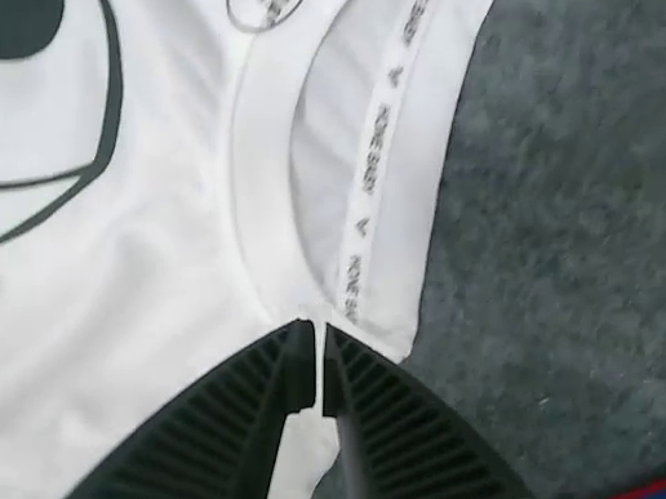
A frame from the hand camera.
Between the point at (x=276, y=249) and the point at (x=479, y=476), the more distant from the lens is the point at (x=276, y=249).
In the real scene, the point at (x=276, y=249) and the point at (x=14, y=375) are separated by 0.089 m, point to point.
In camera coordinates, the point at (x=14, y=375) has a depth of 0.184 m.
The distance from the point at (x=479, y=476) to the point at (x=88, y=39) is 0.160 m.
The camera's distance to the point at (x=582, y=8) comes out to 0.184 m.
The segment joining the point at (x=582, y=8) and the point at (x=90, y=196) has a length of 0.165 m.
The point at (x=88, y=39) lies at roughly 0.174 m from the camera.
